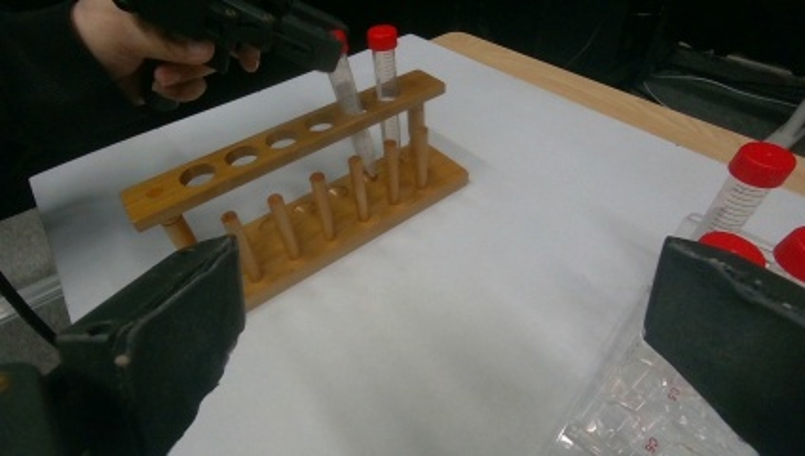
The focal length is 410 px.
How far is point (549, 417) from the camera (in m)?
0.229
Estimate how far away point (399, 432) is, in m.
0.227
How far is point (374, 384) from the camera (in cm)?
24.7
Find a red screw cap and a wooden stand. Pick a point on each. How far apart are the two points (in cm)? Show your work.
Red screw cap: pixel (764, 162), depth ≈ 17.7 cm
Wooden stand: pixel (312, 228), depth ≈ 32.0 cm
Gap in the image plane ≈ 22.7 cm
Depth gap = 32.0 − 17.7 = 14.3 cm
Straight-line distance = √(gap in the image plane² + depth gap²) = √(22.7² + 14.3²) = 26.8 cm
